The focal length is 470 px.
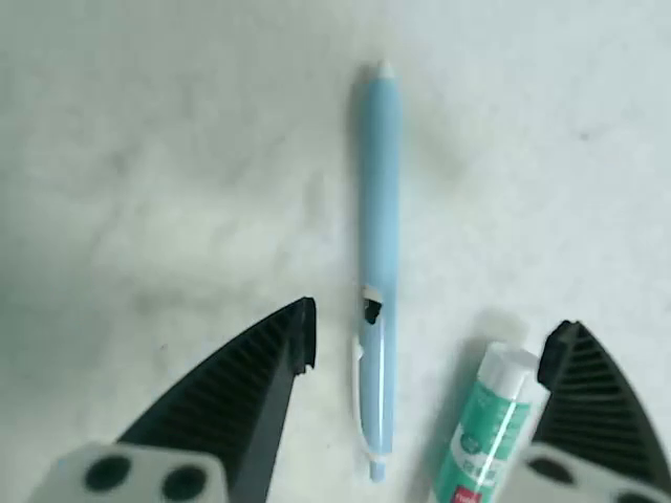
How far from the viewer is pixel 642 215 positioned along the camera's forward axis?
18.1 centimetres

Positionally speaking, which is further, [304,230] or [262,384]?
[304,230]

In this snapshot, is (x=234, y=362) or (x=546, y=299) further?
(x=546, y=299)

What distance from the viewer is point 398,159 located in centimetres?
17.3

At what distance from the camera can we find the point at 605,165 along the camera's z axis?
0.577ft

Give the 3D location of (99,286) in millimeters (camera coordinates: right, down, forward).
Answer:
(-88, 15, 180)

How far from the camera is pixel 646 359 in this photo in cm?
19.5

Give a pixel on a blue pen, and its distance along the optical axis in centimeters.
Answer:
(379,211), 17.4 centimeters

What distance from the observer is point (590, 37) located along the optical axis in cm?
16.6

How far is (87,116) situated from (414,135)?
4.55 inches

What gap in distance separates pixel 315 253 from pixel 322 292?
16mm

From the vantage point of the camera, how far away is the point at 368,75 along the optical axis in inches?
6.54

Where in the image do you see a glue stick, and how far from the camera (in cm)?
(490,424), 17.9 cm

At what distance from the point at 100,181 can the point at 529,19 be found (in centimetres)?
16.1

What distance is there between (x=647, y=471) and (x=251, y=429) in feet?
0.218

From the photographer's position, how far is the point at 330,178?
0.571 feet

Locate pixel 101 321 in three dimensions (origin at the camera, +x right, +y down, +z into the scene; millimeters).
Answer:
(-89, 29, 183)

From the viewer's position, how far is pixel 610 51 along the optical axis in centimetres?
16.7
